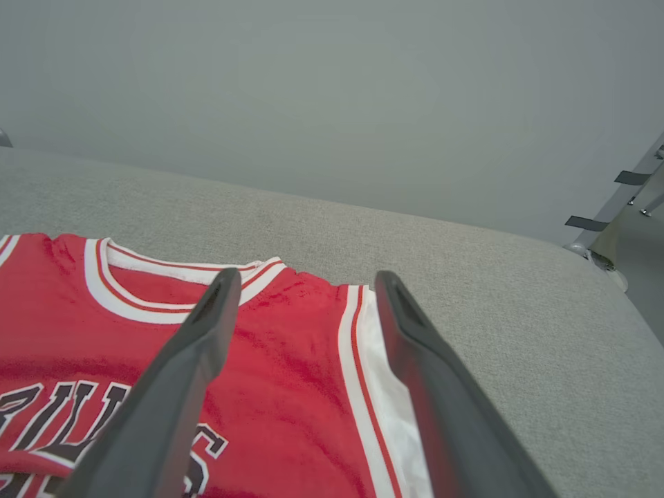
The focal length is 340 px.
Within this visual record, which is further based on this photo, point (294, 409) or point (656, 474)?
point (656, 474)

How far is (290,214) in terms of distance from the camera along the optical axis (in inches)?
14.46

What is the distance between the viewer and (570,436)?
23.9 cm

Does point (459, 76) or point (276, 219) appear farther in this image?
point (459, 76)

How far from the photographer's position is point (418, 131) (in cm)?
54.1

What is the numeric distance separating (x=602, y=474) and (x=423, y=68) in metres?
0.47

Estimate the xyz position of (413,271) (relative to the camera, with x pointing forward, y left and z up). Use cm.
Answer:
(32.8, -7.6, -2.1)

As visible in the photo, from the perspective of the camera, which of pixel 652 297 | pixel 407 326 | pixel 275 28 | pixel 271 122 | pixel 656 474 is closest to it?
pixel 407 326

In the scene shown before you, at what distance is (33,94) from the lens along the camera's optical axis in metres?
0.57

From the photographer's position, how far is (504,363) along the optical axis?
27.0 cm

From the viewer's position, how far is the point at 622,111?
1.603ft

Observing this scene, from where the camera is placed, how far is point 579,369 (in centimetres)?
28.3

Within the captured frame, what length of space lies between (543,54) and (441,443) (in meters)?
0.54

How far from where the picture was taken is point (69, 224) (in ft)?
0.95

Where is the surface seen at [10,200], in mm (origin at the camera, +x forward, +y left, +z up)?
(300, 322, 48)

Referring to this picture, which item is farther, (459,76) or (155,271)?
(459,76)

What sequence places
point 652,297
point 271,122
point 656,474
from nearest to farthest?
point 656,474, point 271,122, point 652,297

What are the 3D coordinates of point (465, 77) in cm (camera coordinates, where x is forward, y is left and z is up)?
(48.2, -18.3, 23.6)

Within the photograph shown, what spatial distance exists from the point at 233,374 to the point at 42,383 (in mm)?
118

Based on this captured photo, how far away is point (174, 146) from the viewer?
610 millimetres

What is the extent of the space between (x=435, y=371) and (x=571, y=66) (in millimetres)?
547

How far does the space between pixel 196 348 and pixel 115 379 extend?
0.558 feet

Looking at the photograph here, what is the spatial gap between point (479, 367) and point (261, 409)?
165 mm
